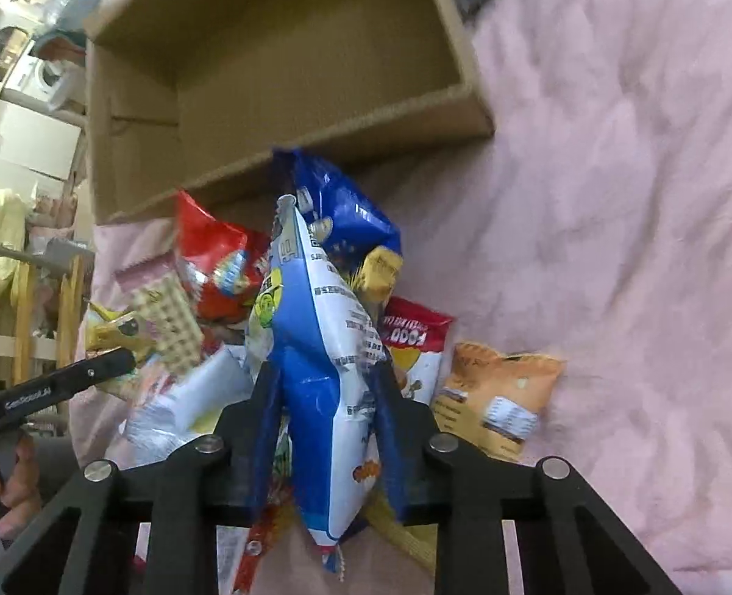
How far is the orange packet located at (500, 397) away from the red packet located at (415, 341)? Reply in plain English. The distance separating the orange packet located at (500, 397) and the red packet located at (415, 341) is roughly 5.2 cm.
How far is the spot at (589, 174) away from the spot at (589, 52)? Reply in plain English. The distance separating the spot at (589, 174) and the spot at (589, 52) is roughly 8.7 cm.
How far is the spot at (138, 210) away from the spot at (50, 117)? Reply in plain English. The distance separating the spot at (138, 210) and the spot at (50, 117) is roughly 279.9 cm.
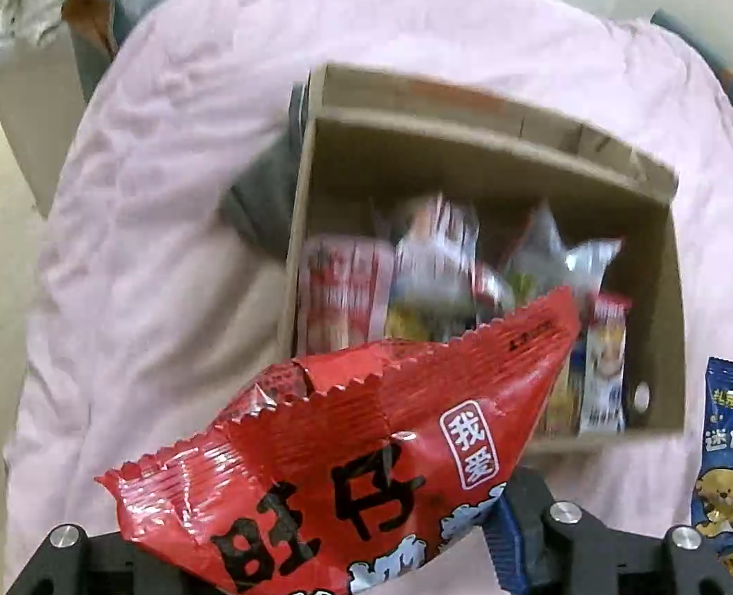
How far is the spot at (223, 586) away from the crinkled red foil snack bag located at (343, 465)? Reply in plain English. The distance separating the spot at (223, 586) and the crinkled red foil snack bag located at (343, 465) is roughly 3.2 cm.
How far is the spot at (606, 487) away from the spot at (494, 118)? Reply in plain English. The distance separating the spot at (606, 487) and the spot at (494, 118) is roughly 36.8 cm.
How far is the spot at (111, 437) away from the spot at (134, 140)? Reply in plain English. The distance separating the spot at (111, 437) and the spot at (134, 140) is roughly 28.4 cm.
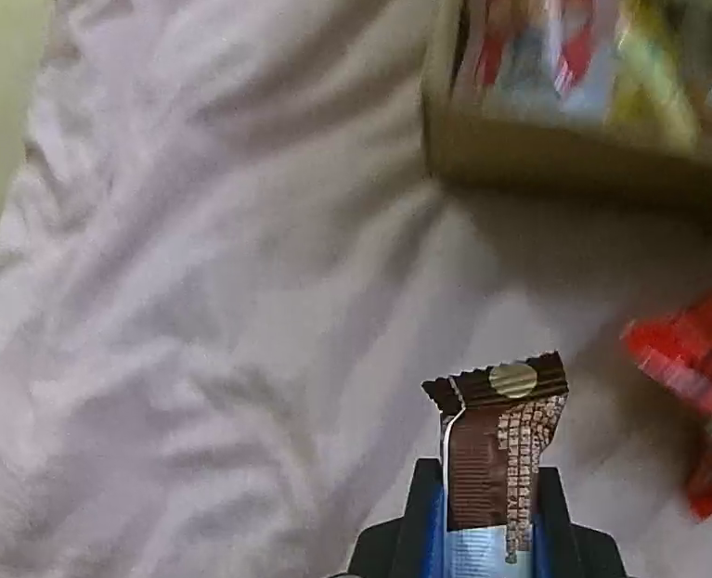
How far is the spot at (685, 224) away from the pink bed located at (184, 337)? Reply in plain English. The distance separating the spot at (685, 224) and the pink bed located at (184, 337) is roughly 20.2 cm.
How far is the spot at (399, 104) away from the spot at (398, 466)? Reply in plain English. The distance separating the spot at (399, 104) and the spot at (398, 466) is roughly 15.4 cm.
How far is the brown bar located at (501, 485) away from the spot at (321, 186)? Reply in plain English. The distance separating the brown bar located at (501, 485) and the spot at (321, 186) is roughly 15.5 cm.
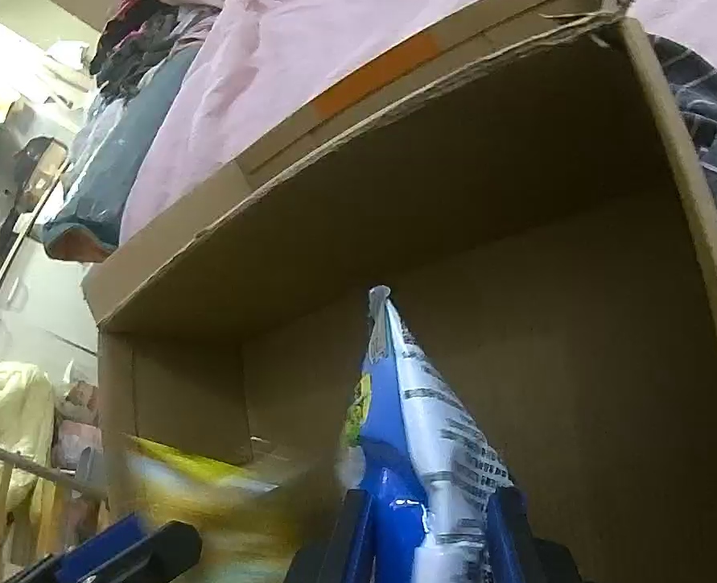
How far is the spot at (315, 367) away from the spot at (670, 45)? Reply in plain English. The distance separating the spot at (315, 367) and the spot at (670, 45) is roughly 25.8 cm.
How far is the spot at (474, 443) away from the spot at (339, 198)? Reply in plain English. The distance separating the spot at (474, 443) and the spot at (339, 198) is roughly 9.4 cm.
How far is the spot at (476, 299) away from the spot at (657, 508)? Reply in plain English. The distance separating the spot at (476, 299) and the spot at (657, 508) is roughly 11.6 cm.
